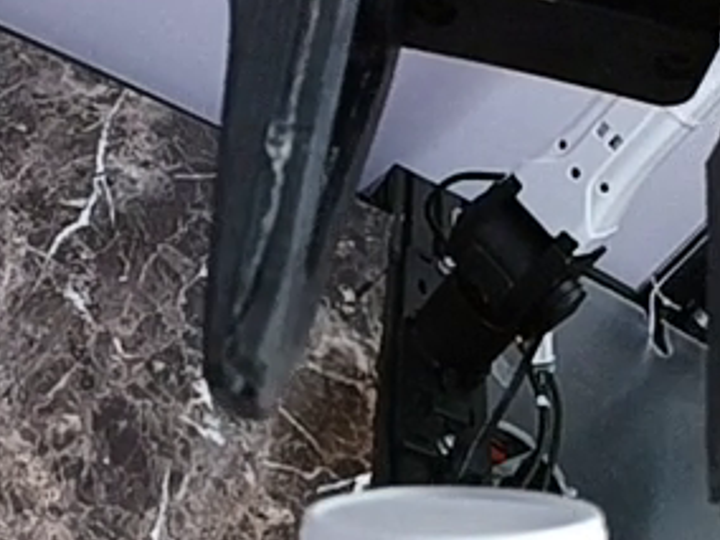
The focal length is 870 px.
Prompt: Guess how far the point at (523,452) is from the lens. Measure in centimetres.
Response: 57.8

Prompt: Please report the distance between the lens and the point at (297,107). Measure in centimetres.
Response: 8.0

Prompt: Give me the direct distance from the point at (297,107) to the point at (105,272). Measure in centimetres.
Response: 45.3

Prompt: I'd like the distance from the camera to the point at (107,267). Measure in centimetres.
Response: 51.2

